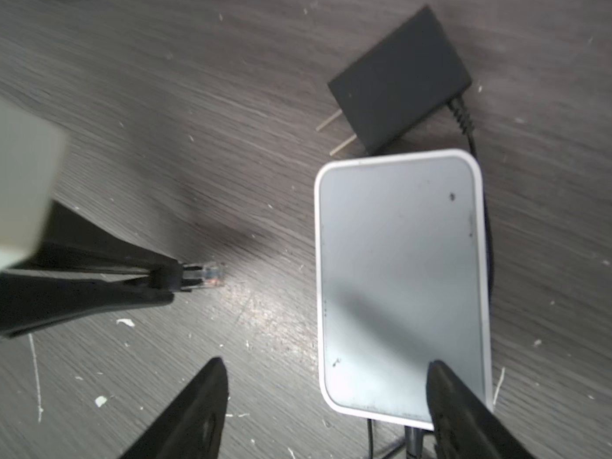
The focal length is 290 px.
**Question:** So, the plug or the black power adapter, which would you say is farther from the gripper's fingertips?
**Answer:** The black power adapter

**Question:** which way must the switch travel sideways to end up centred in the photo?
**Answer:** Left

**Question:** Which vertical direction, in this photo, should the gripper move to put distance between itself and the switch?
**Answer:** Down

